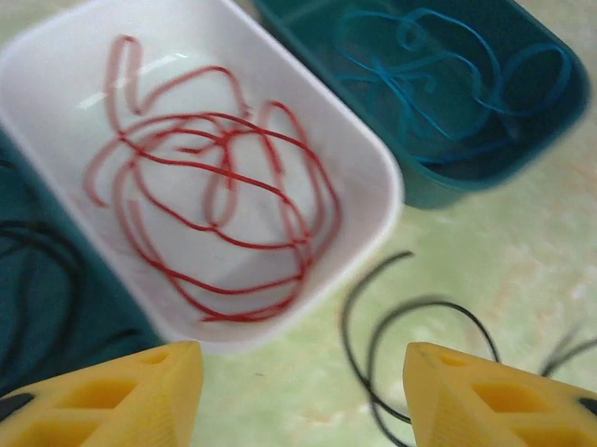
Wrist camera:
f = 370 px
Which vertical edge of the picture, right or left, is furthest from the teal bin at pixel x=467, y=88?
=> left
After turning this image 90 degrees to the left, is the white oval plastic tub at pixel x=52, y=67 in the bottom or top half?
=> bottom
